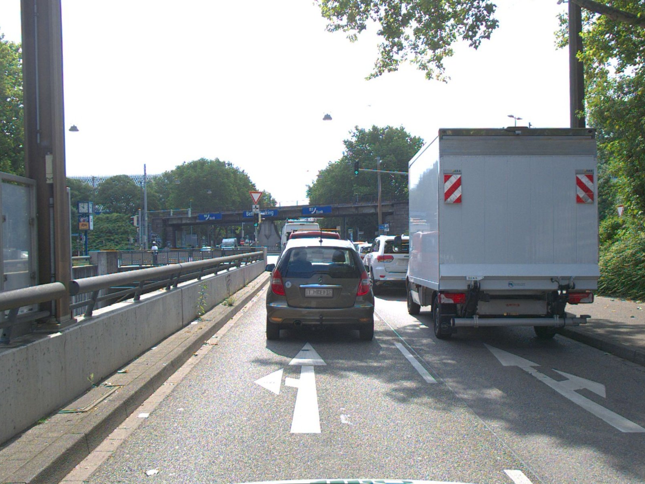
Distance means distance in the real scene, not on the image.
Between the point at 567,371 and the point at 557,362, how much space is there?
24.7 inches

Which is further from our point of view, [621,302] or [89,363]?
[621,302]

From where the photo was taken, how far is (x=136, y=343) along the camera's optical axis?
25.9ft

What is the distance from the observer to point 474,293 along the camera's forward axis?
31.9ft

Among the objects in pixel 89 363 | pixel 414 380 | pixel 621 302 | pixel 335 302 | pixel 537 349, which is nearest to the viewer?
pixel 89 363

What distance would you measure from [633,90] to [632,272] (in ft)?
15.9

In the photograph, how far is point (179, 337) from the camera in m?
9.53

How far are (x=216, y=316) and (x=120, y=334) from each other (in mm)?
5109

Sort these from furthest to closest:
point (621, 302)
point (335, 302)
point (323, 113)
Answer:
point (323, 113)
point (621, 302)
point (335, 302)

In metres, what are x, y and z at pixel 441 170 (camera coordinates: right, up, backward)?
(1.79, 1.02, -9.78)

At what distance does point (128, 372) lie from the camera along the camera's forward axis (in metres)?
6.99

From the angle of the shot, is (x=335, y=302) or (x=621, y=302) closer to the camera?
(x=335, y=302)

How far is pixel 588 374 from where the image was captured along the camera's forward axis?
7.88 metres

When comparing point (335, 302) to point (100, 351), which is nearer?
point (100, 351)

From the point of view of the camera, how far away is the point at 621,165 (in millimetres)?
18085

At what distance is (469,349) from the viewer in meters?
9.62

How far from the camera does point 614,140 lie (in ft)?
62.5

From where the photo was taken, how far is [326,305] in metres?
10.2

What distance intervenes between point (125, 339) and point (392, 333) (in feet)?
17.0

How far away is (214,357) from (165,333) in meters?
1.09

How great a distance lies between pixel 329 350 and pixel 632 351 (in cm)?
418

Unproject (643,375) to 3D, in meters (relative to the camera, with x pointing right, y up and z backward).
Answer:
(3.85, -1.53, -7.80)

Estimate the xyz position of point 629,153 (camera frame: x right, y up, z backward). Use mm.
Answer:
(8895, 2437, -18761)
